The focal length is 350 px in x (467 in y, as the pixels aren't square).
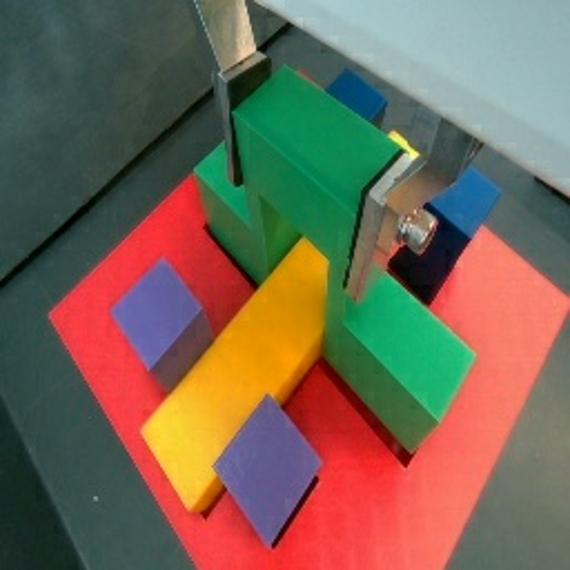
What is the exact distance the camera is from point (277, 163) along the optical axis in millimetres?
138

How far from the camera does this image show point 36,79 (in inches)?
10.71

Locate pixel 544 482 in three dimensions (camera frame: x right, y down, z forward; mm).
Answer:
(174, 95, 225)

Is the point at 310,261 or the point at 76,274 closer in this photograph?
the point at 310,261

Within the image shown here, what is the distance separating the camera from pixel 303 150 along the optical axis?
13.1 cm

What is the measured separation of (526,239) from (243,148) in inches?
10.34

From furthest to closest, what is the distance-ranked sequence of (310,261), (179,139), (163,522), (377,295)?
(179,139), (163,522), (310,261), (377,295)

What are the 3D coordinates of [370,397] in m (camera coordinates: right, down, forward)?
(0.049, 0.044, 0.186)

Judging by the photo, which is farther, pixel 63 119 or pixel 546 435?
pixel 63 119

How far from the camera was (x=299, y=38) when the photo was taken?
1.257ft

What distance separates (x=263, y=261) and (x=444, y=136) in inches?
5.03

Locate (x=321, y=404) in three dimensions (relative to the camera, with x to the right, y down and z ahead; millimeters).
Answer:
(24, 48, 192)

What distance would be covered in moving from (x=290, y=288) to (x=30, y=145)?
239 mm

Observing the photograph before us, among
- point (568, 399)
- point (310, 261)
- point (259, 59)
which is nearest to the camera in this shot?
point (259, 59)

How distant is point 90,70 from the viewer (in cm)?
28.9

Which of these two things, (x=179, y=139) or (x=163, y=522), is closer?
(x=163, y=522)

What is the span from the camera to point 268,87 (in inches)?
5.75

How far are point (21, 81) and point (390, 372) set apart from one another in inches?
12.24

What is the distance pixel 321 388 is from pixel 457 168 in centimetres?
12.6

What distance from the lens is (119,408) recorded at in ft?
0.630

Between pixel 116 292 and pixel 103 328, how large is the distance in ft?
0.061

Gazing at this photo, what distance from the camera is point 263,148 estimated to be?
139mm

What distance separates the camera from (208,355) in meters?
0.173
